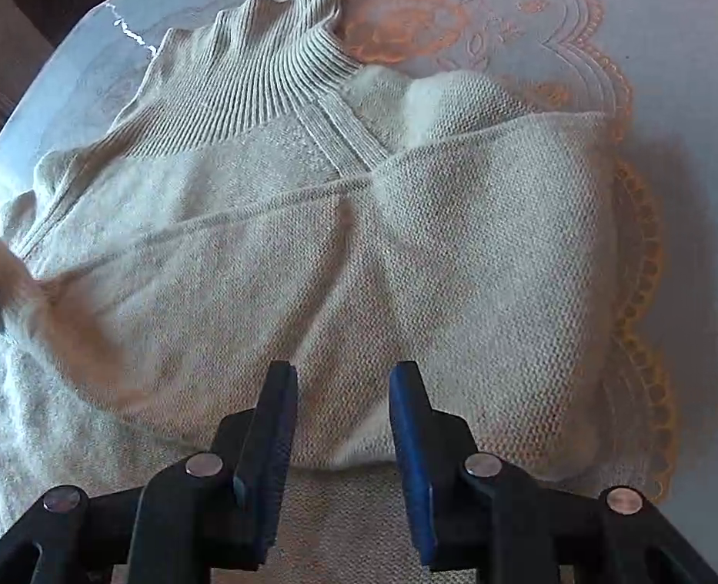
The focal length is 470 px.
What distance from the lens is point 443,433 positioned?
0.317ft

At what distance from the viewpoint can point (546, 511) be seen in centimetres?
7.1

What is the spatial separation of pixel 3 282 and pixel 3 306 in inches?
0.61

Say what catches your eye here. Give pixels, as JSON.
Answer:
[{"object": "cream turtleneck sweater", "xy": [352, 251]}]

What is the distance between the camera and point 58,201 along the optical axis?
0.335 m

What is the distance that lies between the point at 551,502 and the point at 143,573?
0.068 meters

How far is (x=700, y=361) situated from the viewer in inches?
5.91

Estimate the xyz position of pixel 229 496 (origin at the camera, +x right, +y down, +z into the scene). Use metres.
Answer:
(-0.023, 0.037, 0.078)

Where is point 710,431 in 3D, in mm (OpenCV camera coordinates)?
(133, 56, 138)

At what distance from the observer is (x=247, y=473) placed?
3.19 inches

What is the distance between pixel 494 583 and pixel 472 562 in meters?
0.015

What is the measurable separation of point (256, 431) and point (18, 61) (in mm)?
2973

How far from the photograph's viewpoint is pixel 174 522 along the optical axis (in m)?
0.066

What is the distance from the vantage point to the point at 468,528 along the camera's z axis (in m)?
0.073

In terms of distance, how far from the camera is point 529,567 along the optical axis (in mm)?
58
